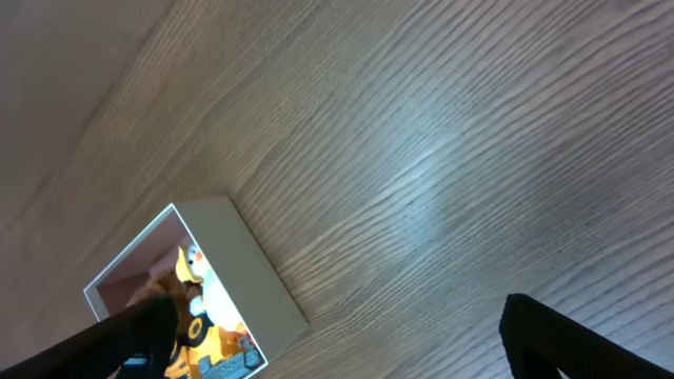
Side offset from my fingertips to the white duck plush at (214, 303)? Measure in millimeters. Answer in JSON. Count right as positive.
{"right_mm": -134}
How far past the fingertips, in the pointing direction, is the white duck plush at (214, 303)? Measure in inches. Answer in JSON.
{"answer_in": 8.5}
